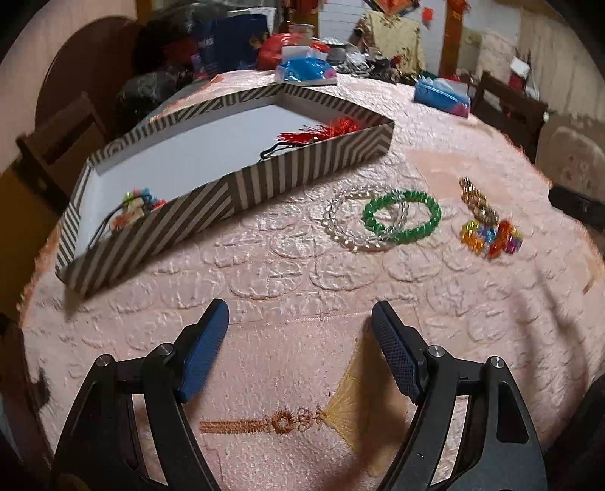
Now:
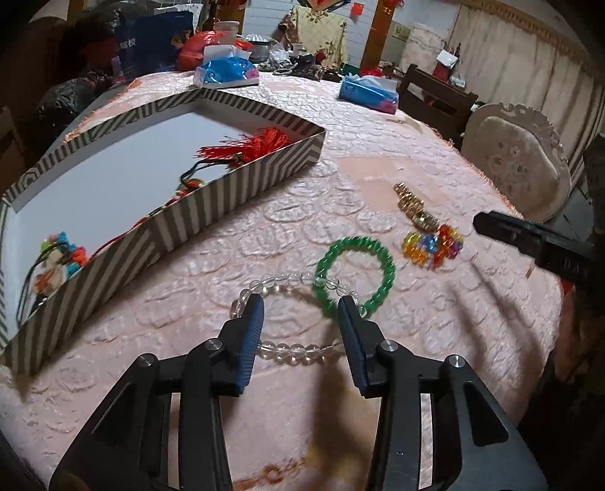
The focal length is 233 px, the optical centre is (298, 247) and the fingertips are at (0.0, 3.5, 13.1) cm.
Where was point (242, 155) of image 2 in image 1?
[318, 139]
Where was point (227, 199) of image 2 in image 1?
[301, 171]
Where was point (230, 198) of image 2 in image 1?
[304, 171]
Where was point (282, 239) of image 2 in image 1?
[347, 211]
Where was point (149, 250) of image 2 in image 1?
[225, 204]
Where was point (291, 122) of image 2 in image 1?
[364, 115]
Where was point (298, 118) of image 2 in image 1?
[371, 111]
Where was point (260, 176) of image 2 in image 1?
[332, 155]
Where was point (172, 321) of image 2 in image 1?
[235, 263]
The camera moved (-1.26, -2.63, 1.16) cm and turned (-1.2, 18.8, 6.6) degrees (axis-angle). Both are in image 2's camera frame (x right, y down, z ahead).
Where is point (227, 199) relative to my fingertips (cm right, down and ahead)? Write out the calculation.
Same point in image 1: (301, 171)
Lens distortion: small
Without the rotation = (301, 171) rotated by (1.2, -18.8, -6.6) degrees = (212, 166)
Parallax in y = 166 - 199 = -33 px
Pixels from centre = 166 - 247 = -81 px
Depth = (focal length × move down - pixels from centre × move ahead) / parallax = (233 × (-2.63) - (-81) × 1.16) / (-33) = (-612.79 - (-93.96)) / (-33) = -518.83 / (-33) = 15.7 cm
Right of the camera ≈ -5.0 cm
Down from the camera ≈ -3.4 cm
Offset = (right, down, depth) - fingertips = (-5.0, -3.4, 15.7) - (0.0, 3.5, 13.1) = (-5.0, -6.9, 2.6) cm
Between the fingers? no
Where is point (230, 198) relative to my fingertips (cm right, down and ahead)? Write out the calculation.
Same point in image 1: (304, 171)
Lens distortion: small
Without the rotation = (304, 171) rotated by (1.2, -18.8, -6.6) degrees = (215, 166)
Parallax in y = 166 - 198 = -32 px
Pixels from centre = 166 - 247 = -81 px
Depth = (focal length × move down - pixels from centre × move ahead) / parallax = (233 × (-2.63) - (-81) × 1.16) / (-32) = (-612.79 - (-93.96)) / (-32) = -518.83 / (-32) = 16.2 cm
Right of the camera ≈ -4.9 cm
Down from the camera ≈ -3.5 cm
Offset = (right, down, depth) - fingertips = (-4.9, -3.5, 16.2) - (0.0, 3.5, 13.1) = (-4.9, -7.0, 3.1) cm
Between the fingers? no
